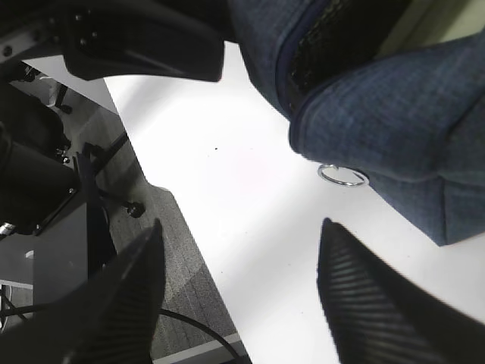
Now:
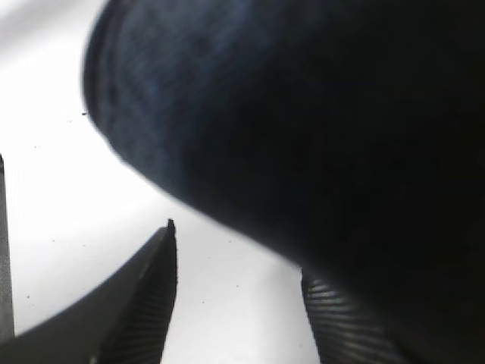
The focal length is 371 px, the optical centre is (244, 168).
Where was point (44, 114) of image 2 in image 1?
[189, 156]
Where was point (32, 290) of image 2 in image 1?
[223, 269]
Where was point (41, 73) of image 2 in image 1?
[177, 129]
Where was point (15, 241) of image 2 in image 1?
[201, 242]
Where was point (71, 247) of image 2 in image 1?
[239, 237]
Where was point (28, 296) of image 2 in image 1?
[221, 273]
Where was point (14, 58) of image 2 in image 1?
[153, 123]
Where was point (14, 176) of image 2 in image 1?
[185, 202]
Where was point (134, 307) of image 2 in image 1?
on the gripper
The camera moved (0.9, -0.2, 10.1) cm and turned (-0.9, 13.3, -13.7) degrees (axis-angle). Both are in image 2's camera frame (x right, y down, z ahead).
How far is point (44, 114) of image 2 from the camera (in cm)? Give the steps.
Match in image 1: (189, 156)
Lens distortion: small
Without the rotation = (189, 156) rotated by (0.9, -13.3, 13.7) degrees = (102, 125)
Disparity in x = 102 − 44 = 58 px
Pixels from centre = 102 − 244 = -142 px
Depth = (focal length × move right − pixels from centre × move ahead) ÷ disparity = (371 × 0.9 − (-142) × 10.1) ÷ 58 = (333.9 − (-1434.2)) ÷ 58 = 1768.1 ÷ 58 = 30.5 cm
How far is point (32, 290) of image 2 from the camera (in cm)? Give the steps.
Match in image 1: (223, 269)
Lens distortion: small
Without the rotation = (223, 269) rotated by (0.9, -13.3, 13.7) degrees = (111, 249)
Disparity in x = 111 − 32 = 79 px
Pixels from centre = 111 − 244 = -133 px
Depth = (focal length × move right − pixels from centre × move ahead) ÷ disparity = (371 × 0.9 − (-133) × 10.1) ÷ 79 = (333.9 − (-1343.3)) ÷ 79 = 1677.2 ÷ 79 = 21.2 cm
